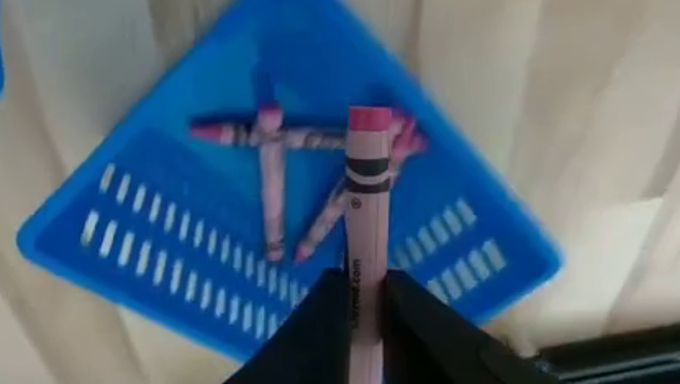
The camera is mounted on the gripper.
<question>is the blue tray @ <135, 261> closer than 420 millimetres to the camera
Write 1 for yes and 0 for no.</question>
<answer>1</answer>
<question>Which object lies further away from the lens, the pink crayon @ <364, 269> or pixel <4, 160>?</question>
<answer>Pixel <4, 160></answer>
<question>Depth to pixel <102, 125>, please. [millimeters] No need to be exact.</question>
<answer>184 millimetres</answer>
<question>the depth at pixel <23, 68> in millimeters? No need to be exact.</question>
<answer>167 millimetres</answer>
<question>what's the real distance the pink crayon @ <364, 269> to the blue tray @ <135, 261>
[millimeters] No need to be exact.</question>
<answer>107 millimetres</answer>
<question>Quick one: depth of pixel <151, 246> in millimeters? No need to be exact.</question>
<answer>186 millimetres</answer>
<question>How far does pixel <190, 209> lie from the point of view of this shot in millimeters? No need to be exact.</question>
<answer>209 millimetres</answer>
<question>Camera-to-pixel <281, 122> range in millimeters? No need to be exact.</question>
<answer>190 millimetres</answer>
